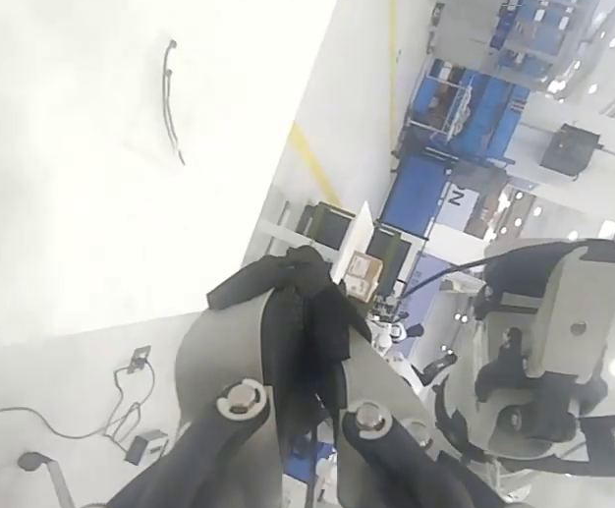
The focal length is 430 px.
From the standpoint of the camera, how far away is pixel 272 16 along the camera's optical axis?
0.501 metres

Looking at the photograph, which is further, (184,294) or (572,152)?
(572,152)

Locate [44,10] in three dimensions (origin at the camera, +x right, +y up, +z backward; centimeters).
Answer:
(-14.2, 12.9, -25.9)

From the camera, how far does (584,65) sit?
5242mm

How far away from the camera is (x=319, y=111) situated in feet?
9.727

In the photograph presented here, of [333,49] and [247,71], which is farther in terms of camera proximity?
[333,49]

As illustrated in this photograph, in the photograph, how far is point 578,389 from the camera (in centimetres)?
15.5

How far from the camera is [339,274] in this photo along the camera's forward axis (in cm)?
206.9

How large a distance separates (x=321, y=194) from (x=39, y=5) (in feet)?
11.403

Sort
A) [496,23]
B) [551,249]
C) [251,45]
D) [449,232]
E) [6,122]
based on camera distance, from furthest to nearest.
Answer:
[449,232]
[496,23]
[251,45]
[6,122]
[551,249]

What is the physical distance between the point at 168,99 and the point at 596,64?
635.9cm

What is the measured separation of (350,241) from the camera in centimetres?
207.8

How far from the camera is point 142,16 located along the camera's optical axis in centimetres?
32.7

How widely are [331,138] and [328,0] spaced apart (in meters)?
2.814

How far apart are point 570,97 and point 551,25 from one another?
1.086 metres

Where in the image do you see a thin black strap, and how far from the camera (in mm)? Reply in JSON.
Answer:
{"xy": [171, 102], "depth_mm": 390}

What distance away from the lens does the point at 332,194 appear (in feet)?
13.238

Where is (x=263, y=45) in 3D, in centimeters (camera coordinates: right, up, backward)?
(-4.6, 21.8, -50.3)
